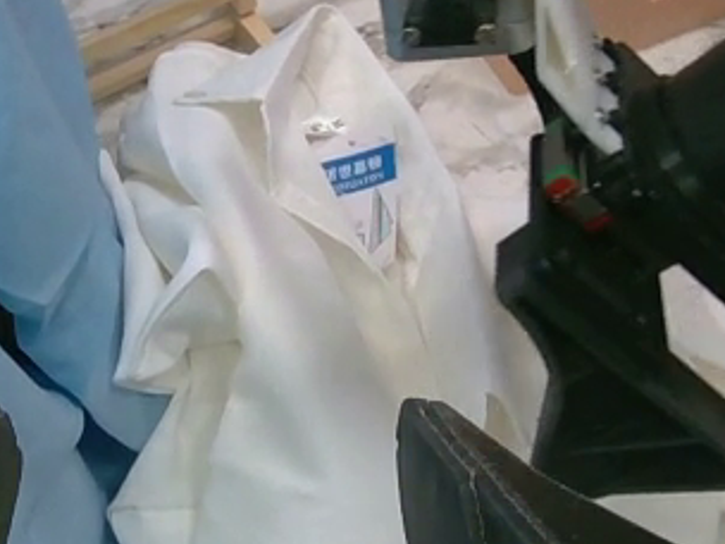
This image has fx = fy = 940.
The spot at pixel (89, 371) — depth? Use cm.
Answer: around 31.9 centimeters
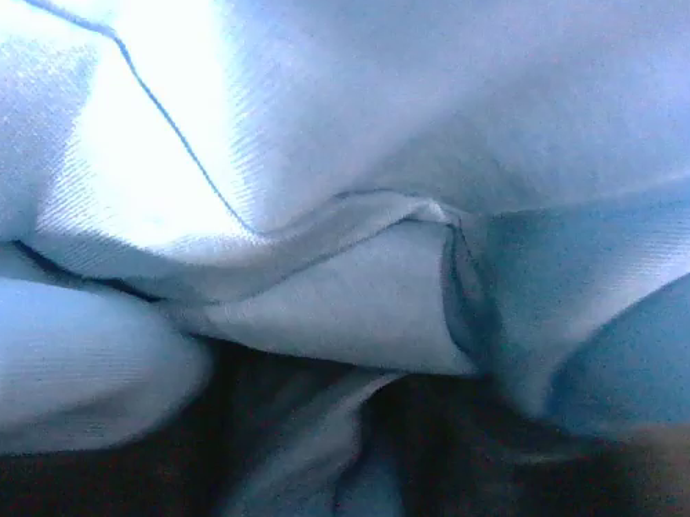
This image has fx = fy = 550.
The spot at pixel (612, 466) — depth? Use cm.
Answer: around 3.9 centimeters
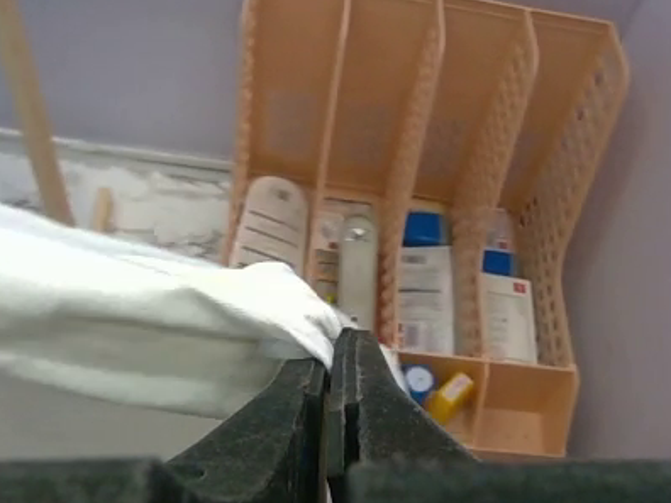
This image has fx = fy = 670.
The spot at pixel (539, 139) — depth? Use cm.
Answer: around 68.8 centimeters
